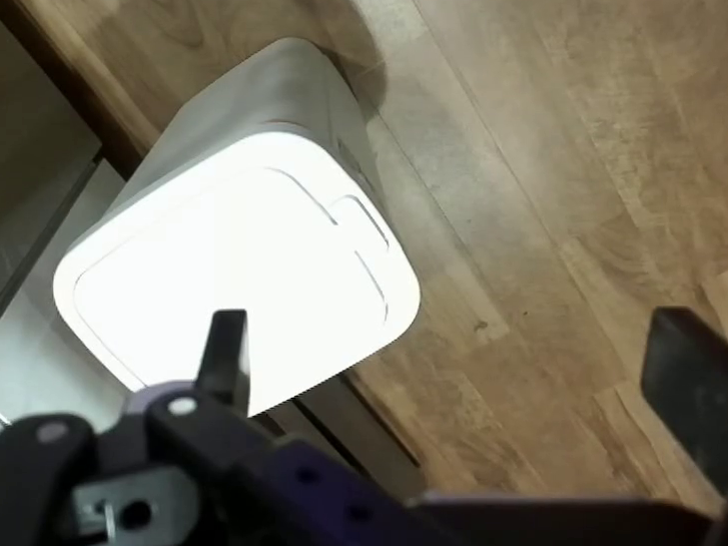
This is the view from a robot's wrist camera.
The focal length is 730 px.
Question: Looking at this photo, is the floor near (571, 154) or the lid near (235, 260) farther from where the picture was taken?
Answer: floor

Question: Which object, point (570, 12) or point (524, 474), has more distance to the camera?
Answer: point (524, 474)

Question: Judging from the image, how far is the floor near (571, 154) from point (446, 290), in meters? Digits only.
Answer: 0.36

Question: how far is point (524, 474) from the lid near (235, 260) in real life
(Unit: meters) Digits only.
Answer: 1.26

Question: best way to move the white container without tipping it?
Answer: Grip opposite sides, keep it upright.

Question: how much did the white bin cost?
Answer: I can't tell its price from the photo.

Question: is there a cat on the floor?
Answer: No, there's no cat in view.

